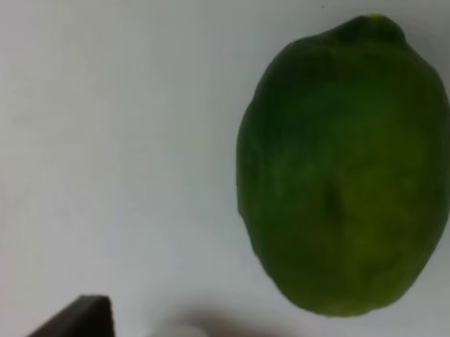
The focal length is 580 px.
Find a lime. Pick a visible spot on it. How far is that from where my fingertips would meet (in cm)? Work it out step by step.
Where the fingertips would meet: at (313, 323), depth ≈ 12.0 cm
Lime: at (348, 165), depth ≈ 16.0 cm
Forward = object depth - fingertip depth = 16.0 - 12.0 = 4.0 cm
Right of the fingertips ≈ 1.1 cm
Down from the fingertips ≈ -3.4 cm
Straight-line distance = sqrt(forward^2 + right^2 + down^2) = sqrt(4.0^2 + 1.1^2 + (-3.4)^2) = 5.4 cm
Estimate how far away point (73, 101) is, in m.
0.216
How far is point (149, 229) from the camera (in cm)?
22.4
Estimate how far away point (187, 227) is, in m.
0.224
